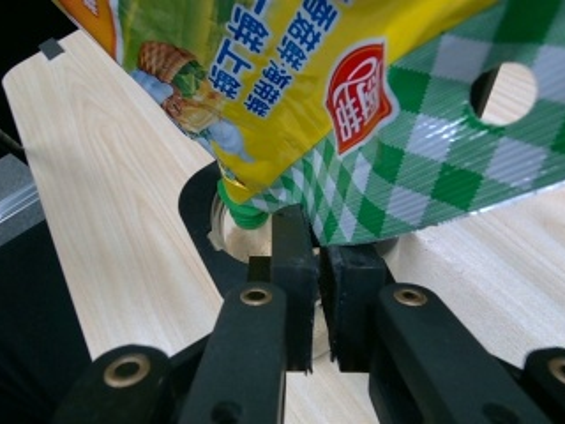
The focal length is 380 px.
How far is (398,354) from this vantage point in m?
0.064

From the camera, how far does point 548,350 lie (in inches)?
2.43

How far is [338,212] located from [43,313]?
37.3 centimetres

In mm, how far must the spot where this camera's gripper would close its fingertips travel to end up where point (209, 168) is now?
70

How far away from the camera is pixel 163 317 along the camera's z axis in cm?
22.2

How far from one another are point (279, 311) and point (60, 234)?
0.266 metres

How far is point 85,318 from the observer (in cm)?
23.4

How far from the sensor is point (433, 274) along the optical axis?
20.1cm

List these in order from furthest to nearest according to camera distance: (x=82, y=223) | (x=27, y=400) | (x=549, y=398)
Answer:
(x=27, y=400)
(x=82, y=223)
(x=549, y=398)

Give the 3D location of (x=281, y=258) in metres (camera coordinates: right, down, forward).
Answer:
(0.000, 0.010, 0.080)

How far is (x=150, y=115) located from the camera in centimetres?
32.8

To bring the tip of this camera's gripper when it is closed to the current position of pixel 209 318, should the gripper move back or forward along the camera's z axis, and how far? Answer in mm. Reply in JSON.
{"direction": "forward", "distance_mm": 103}

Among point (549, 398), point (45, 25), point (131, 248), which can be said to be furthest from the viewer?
point (45, 25)

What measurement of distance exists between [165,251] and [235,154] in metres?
0.151

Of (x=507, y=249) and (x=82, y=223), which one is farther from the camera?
(x=82, y=223)

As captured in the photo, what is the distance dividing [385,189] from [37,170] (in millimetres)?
338

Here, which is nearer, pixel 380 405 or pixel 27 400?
pixel 380 405

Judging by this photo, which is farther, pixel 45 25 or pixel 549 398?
pixel 45 25

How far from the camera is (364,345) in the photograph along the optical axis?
0.081m

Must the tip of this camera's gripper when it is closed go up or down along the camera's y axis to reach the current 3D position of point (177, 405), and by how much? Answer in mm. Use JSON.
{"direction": "down", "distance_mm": 23}

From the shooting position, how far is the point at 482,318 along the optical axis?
18.4 centimetres

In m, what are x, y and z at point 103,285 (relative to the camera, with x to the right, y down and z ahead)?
(-0.116, 0.047, 0.245)

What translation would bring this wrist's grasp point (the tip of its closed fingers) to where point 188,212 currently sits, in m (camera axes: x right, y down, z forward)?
(-0.045, -0.008, 0.041)

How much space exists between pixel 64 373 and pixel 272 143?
340mm

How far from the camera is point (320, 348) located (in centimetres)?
19.0

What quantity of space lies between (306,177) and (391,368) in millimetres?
59

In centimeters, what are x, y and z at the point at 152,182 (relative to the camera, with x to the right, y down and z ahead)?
(-9.7, -2.2, 28.4)
